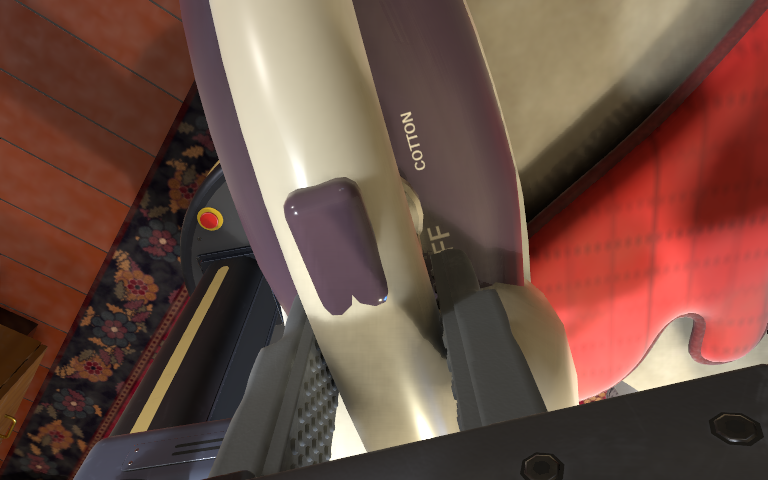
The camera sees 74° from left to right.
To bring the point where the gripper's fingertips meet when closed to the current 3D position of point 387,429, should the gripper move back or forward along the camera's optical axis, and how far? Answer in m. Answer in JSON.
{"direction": "back", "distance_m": 0.033}

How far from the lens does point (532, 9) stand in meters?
0.255

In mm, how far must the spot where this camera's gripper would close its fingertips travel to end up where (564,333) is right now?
77

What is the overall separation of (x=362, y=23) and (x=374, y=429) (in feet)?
0.357

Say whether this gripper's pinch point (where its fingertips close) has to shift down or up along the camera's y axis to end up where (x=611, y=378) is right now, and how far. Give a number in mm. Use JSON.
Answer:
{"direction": "down", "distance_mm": 73}

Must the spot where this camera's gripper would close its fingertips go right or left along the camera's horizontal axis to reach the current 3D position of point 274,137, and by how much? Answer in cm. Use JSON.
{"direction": "left", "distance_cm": 2.2}

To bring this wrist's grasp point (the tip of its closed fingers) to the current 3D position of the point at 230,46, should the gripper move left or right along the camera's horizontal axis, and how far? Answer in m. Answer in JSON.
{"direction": "left", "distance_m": 0.032}

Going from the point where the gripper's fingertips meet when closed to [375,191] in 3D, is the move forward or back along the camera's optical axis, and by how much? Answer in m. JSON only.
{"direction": "back", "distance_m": 0.052}

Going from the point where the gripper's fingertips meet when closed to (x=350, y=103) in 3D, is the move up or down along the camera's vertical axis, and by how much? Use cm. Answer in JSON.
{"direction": "up", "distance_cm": 4.4}

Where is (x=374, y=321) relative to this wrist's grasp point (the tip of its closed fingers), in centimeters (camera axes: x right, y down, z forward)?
(-0.3, 0.0, -4.7)

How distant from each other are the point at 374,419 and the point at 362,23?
0.348 feet

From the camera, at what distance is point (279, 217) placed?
0.347ft

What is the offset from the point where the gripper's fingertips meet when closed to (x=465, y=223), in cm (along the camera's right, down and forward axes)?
(2.7, -2.3, 1.6)

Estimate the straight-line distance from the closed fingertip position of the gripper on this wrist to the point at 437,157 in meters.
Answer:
0.047

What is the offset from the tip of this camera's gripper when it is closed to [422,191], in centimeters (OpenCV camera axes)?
(1.2, -3.3, 1.1)

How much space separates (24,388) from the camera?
4.395 feet

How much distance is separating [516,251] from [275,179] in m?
0.116

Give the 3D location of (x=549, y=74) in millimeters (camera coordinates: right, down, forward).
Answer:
(88, -88, 269)

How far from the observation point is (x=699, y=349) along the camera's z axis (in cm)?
33.4

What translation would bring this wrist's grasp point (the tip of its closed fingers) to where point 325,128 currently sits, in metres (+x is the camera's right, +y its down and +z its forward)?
(-0.012, -0.039, -0.057)
